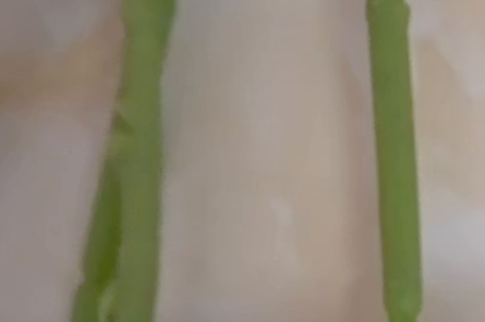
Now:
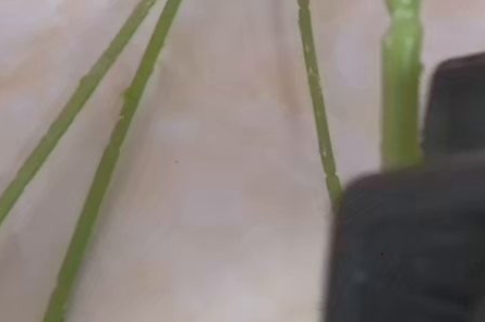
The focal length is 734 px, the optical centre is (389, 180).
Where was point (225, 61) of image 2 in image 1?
out of view
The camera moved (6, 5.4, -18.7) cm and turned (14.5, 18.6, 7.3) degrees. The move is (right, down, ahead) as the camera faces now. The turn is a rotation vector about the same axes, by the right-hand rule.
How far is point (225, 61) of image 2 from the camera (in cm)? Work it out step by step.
Same point in image 1: out of view, so can't triangulate
Estimated depth: about 29.5 cm
